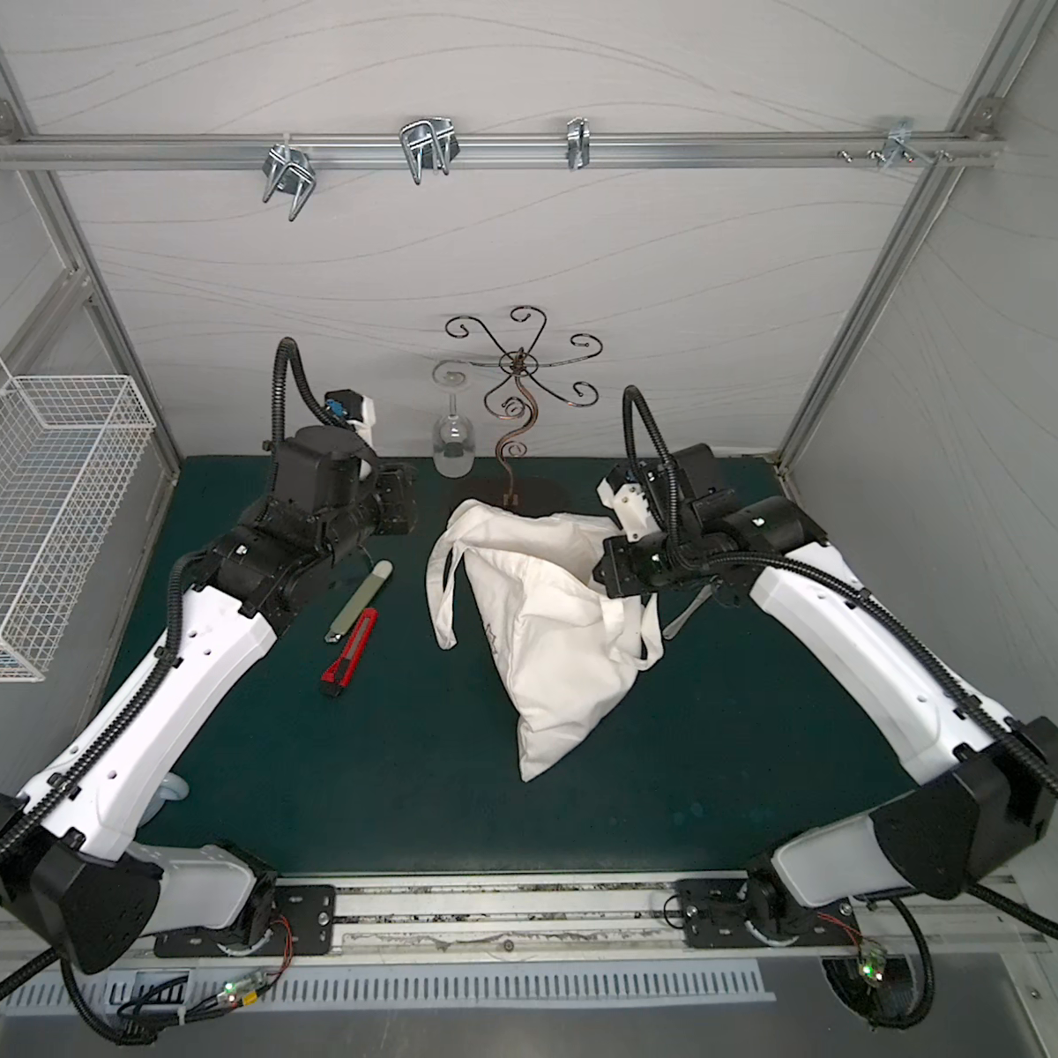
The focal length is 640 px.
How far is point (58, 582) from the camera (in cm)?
62.8
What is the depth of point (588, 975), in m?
0.72
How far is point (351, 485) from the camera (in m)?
0.53
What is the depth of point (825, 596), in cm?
49.9
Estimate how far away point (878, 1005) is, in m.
0.73
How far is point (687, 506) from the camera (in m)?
0.60
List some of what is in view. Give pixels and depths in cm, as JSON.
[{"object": "clear wine glass", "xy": [450, 440], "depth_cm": 96.7}, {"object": "copper wire glass stand", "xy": [517, 391], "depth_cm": 95.6}]
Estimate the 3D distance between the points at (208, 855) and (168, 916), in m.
0.08
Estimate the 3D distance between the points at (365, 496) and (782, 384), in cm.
93.2
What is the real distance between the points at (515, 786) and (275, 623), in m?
0.52
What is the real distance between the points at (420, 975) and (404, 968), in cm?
1.9
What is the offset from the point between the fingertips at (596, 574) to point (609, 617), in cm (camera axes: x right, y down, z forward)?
-0.2, 4.2, -7.6
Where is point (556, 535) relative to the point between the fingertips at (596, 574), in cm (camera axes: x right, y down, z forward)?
-3.8, -4.6, 7.1
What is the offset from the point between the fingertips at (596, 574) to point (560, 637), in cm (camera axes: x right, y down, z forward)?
-3.8, 8.6, 4.5
